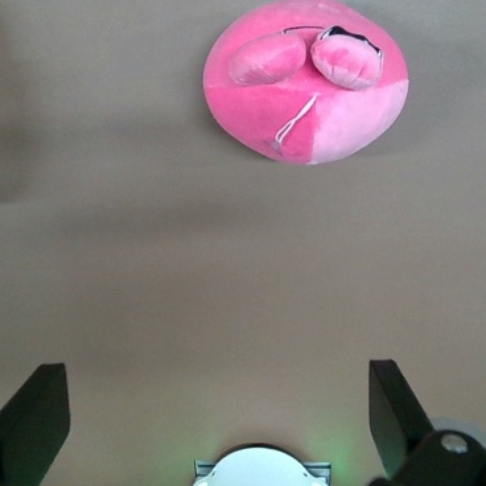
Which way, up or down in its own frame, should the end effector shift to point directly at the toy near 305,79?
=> up
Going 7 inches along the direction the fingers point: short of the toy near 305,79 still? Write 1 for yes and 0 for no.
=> 1
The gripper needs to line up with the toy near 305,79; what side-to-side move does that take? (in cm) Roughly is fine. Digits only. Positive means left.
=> -5
